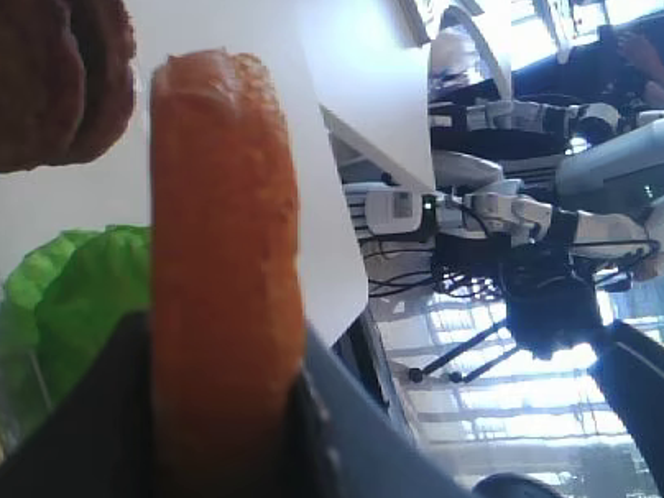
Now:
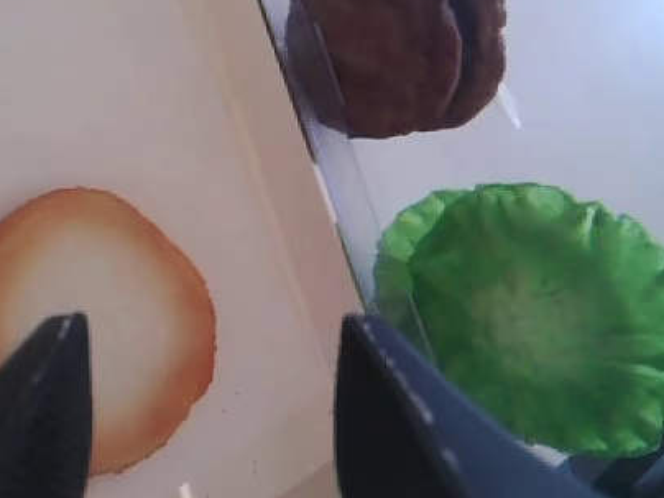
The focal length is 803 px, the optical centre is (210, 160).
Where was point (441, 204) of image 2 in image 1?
[71, 246]
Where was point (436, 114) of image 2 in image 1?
[59, 149]
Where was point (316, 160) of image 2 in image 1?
out of view
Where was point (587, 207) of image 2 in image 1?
hidden
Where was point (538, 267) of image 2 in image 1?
hidden
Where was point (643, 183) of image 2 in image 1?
hidden
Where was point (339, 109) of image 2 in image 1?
out of view
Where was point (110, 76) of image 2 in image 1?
out of view
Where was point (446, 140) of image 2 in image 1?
[87, 171]
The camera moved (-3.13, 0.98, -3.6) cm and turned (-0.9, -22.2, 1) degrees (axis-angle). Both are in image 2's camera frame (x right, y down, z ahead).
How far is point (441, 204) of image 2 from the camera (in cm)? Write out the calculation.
In image 1: (71, 246)
Lens distortion: small
With the camera's turn undone = (71, 246) rotated by (0.9, 22.2, -1) degrees = (388, 233)
Parallax in x = 388 - 441 = -53 px
Pixels from centre = 388 - 210 = 178 px
Depth = (focal length * move right - pixels from centre * move ahead) / parallax = (803 * (-3.13) - 178 * (-3.6)) / (-53) = (-2513.39 - (-640.8)) / (-53) = -1872.59 / (-53) = 35.3 cm
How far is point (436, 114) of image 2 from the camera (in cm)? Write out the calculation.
In image 1: (59, 149)
Lens distortion: small
With the camera's turn undone = (59, 149) rotated by (0.9, 22.2, -1) degrees = (374, 136)
Parallax in x = 374 - 436 = -62 px
Pixels from centre = 374 - 210 = 164 px
Depth = (focal length * move right - pixels from centre * move ahead) / parallax = (803 * (-3.13) - 164 * (-3.6)) / (-62) = (-2513.39 - (-590.4)) / (-62) = -1922.99 / (-62) = 31.0 cm
